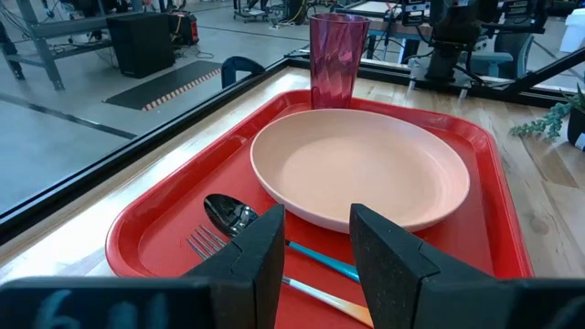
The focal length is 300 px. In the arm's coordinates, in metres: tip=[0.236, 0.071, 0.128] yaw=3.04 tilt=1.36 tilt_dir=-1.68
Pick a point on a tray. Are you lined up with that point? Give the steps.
Tray: at (147, 247)
Spot straight below the gripper: below the picture
Error right in the picture ≈ -0.143 m
Error up in the picture ≈ 0.107 m
Picture right, in the arm's axes = (cos(yaw), sin(yaw)) = (cos(3.04), sin(3.04)) = (-0.995, 0.101)
Picture up, in the arm's axes = (-sin(yaw), cos(yaw)) = (-0.101, -0.995)
Move = error right × picture right + error up × picture up = -0.143 × (-0.995, 0.101) + 0.107 × (-0.101, -0.995) = (0.131, -0.121) m
Target = tip + move = (0.236, 0.071) + (0.131, -0.121) = (0.367, -0.050) m
Length of the move = √(0.131² + (-0.121)²) = 0.178 m
Lined up (within 0.02 m)? 0.178 ≥ 0.02, so no
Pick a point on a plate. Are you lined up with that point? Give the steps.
Plate: at (358, 166)
Spot straight below the gripper: below the picture
Error right in the picture ≈ 0.076 m
Error up in the picture ≈ 0.243 m
Picture right, in the arm's axes = (cos(yaw), sin(yaw)) = (cos(3.04), sin(3.04)) = (-0.995, 0.101)
Picture up, in the arm's axes = (-sin(yaw), cos(yaw)) = (-0.101, -0.995)
Move = error right × picture right + error up × picture up = 0.076 × (-0.995, 0.101) + 0.243 × (-0.101, -0.995) = (-0.100, -0.234) m
Target = tip + move = (0.236, 0.071) + (-0.100, -0.234) = (0.136, -0.163) m
Length of the move = √((-0.100)² + (-0.234)²) = 0.254 m
Lined up (within 0.02 m)? 0.254 ≥ 0.02, so no
